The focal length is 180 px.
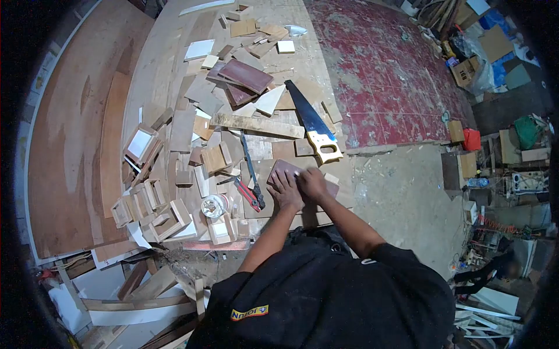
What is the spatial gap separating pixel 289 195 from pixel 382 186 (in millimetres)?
1247

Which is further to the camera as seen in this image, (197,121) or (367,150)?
(367,150)

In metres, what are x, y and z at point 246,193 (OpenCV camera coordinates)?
(-0.165, 0.050, 0.678)

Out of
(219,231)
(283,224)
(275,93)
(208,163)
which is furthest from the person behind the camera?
(219,231)

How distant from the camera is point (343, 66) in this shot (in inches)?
55.03

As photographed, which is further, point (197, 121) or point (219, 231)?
point (219, 231)

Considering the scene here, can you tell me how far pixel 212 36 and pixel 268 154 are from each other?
79.2 centimetres

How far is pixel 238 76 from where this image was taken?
61.9 cm

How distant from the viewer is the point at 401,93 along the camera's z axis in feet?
4.730

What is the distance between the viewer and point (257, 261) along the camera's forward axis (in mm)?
390

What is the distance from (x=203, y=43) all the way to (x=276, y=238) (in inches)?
39.71

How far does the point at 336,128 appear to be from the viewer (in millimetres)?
733

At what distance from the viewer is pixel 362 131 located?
1384 mm

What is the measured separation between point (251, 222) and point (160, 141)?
1.679 ft

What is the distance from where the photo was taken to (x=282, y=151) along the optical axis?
0.720m

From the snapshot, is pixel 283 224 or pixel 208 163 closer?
pixel 283 224

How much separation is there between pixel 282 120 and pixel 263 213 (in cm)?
39.0

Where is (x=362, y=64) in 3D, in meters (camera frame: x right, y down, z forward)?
(0.730, -1.154, 1.403)

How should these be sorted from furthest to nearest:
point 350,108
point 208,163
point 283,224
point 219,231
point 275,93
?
1. point 350,108
2. point 219,231
3. point 275,93
4. point 208,163
5. point 283,224

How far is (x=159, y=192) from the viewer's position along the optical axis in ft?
1.984

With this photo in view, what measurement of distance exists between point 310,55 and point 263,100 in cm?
37.1

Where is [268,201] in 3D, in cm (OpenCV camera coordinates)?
(-8.0, 8.3, 69.0)

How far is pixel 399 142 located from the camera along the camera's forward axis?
1.431 metres
